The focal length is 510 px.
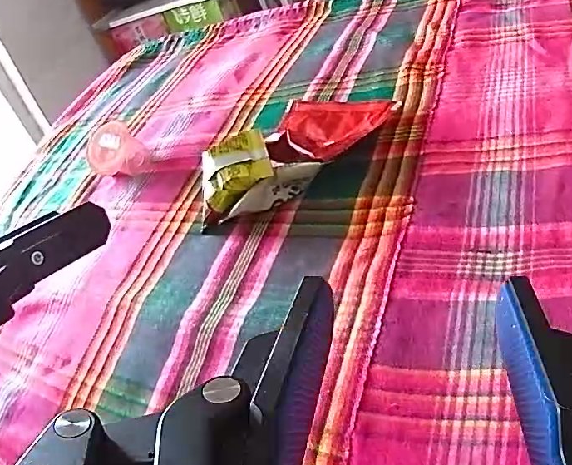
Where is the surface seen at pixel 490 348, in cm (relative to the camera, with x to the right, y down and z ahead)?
(7.6, 4.6, 18.1)

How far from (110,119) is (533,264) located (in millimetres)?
457

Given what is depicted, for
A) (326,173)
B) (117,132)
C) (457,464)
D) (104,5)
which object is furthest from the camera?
(104,5)

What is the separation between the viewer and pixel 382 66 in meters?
0.364

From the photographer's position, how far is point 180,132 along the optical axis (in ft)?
1.395

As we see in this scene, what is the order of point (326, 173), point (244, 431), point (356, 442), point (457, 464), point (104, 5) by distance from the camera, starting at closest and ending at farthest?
1. point (244, 431)
2. point (457, 464)
3. point (356, 442)
4. point (326, 173)
5. point (104, 5)

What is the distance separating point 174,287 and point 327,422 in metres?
0.132

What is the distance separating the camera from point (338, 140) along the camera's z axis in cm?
31.6

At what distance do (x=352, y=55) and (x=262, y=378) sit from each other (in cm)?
35.7

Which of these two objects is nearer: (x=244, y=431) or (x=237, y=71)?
(x=244, y=431)

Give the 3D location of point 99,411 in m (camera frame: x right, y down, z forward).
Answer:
(-0.102, 0.094, 0.247)

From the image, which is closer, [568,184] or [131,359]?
[568,184]

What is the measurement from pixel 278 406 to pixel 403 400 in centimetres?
11.5

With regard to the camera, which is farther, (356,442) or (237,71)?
(237,71)

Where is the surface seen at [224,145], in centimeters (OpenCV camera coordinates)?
(-3.8, -5.1, 30.8)

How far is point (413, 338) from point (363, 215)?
8.3 cm

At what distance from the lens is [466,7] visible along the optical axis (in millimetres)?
380

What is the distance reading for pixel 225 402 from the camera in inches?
3.25

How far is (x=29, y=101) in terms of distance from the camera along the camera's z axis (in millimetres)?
1391

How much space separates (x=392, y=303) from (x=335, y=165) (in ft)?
0.369

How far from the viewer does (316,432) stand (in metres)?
0.191

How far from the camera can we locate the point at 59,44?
1.391 metres

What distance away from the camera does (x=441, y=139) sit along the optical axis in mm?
278
